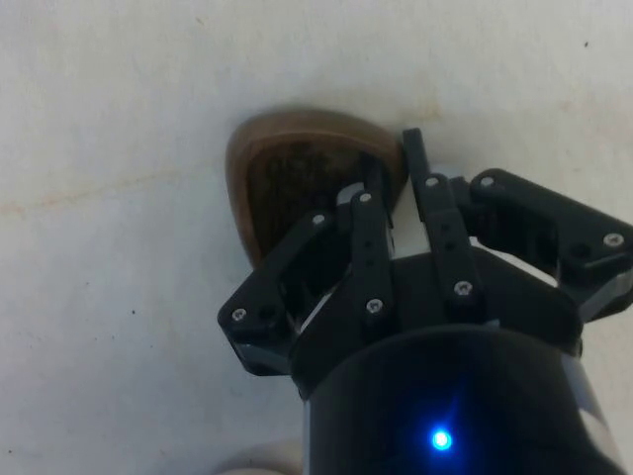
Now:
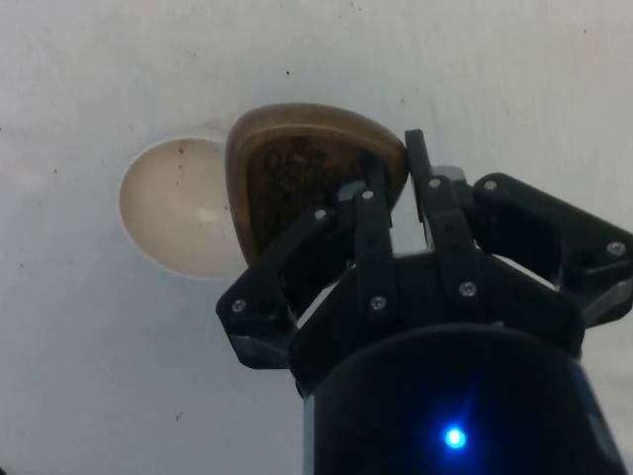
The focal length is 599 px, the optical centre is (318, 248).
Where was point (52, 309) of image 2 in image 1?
out of view
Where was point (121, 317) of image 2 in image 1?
out of view
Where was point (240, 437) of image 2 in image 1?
out of view
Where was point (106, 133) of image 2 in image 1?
[130, 458]
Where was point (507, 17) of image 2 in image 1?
[614, 373]
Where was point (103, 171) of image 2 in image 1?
out of view
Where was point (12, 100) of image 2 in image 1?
[21, 430]
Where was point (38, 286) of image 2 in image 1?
out of view
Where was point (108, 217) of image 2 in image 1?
out of view
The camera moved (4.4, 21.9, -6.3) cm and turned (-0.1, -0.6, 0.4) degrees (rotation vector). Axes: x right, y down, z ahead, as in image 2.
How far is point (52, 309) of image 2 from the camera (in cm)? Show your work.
In image 1: out of view, so can't triangulate
Depth by eye ≈ 54.9 cm
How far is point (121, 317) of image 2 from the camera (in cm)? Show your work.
In image 1: out of view, so can't triangulate
Depth by eye ≈ 55.4 cm
